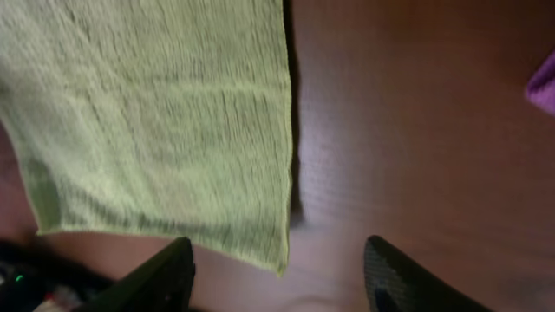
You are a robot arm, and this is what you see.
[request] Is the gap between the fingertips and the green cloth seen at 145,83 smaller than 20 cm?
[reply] yes
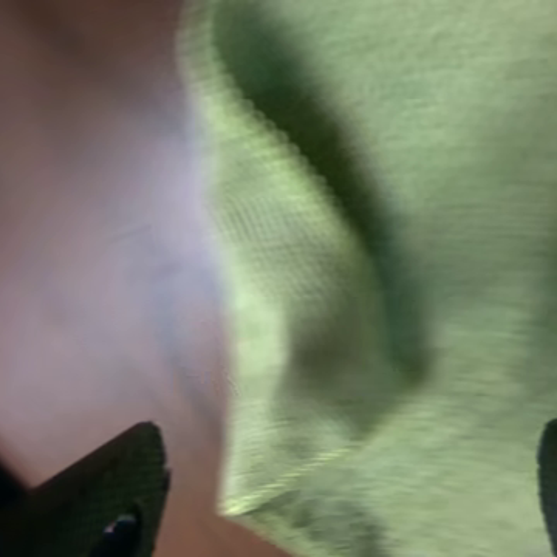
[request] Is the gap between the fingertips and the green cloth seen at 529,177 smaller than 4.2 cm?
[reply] no
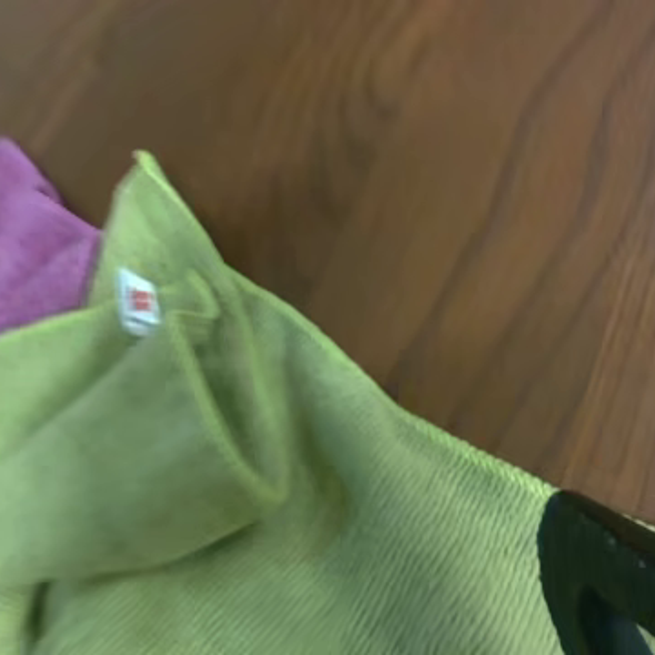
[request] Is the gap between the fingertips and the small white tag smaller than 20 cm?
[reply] yes
